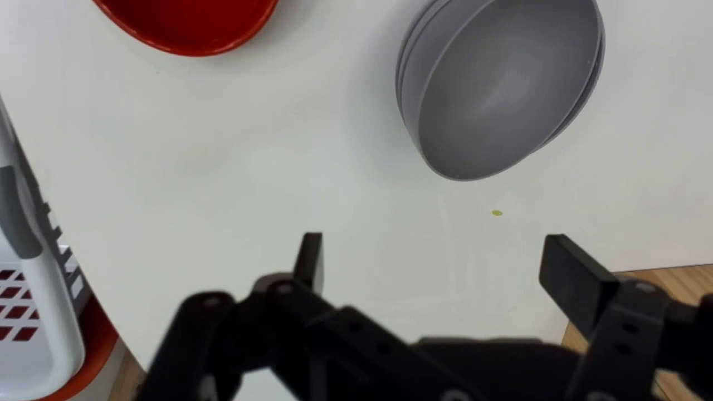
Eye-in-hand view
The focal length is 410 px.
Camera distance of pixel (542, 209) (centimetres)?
It's about 53.0 cm away.
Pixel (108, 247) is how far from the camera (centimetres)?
I'd say 51.8 cm.
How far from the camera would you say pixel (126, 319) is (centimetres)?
The depth is 59.3 cm.
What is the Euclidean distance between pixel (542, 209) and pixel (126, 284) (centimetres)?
Approximately 56.4 cm.
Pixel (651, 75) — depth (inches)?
17.2 in from the camera.
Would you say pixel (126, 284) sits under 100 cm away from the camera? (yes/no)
yes
